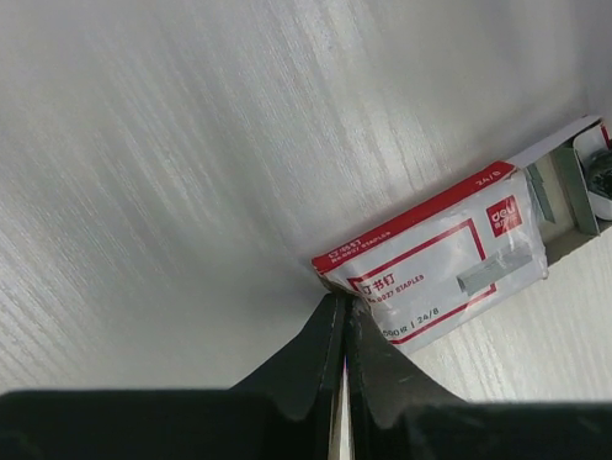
(1) Depth to point (495,384), please. Answer in meters. Number only.
Solution: 0.178
(2) Depth to point (175,377), please. Answer in meters. Number only.
Solution: 0.142
(3) Depth to point (544,61), please. Answer in meters. Number only.
Solution: 0.143
(4) Depth to point (525,133), please. Answer in meters. Number only.
Solution: 0.149
(5) Depth to point (358,225), please. Answer in meters. Number only.
Solution: 0.143
(6) Depth to point (386,374), please. Answer in meters. Number only.
Solution: 0.085
(7) Report the depth value at point (65,318). Answer in meters. Number only.
Solution: 0.129
(8) How far is point (175,377) located from point (65,318)? Answer in meters. Number only.
Solution: 0.034
